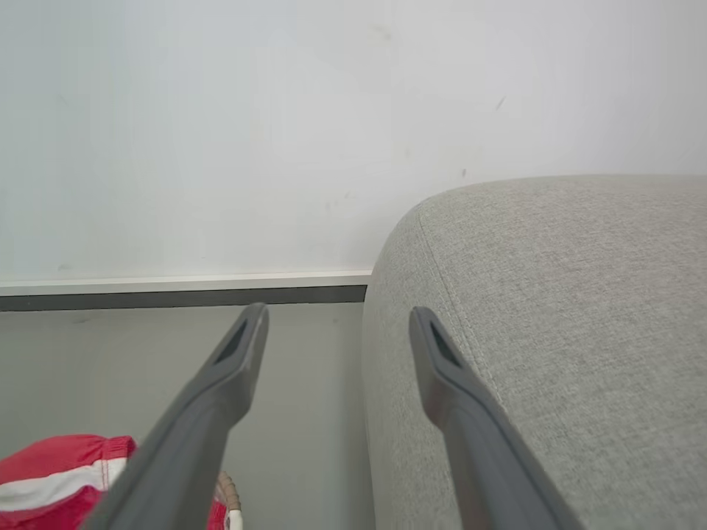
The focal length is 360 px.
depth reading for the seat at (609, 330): 16.8 cm
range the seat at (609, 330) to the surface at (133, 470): 19.4 cm
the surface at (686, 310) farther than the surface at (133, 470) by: 11.2 cm
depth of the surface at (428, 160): 56.0 cm
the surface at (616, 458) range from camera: 12.7 cm
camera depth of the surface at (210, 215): 58.6 cm
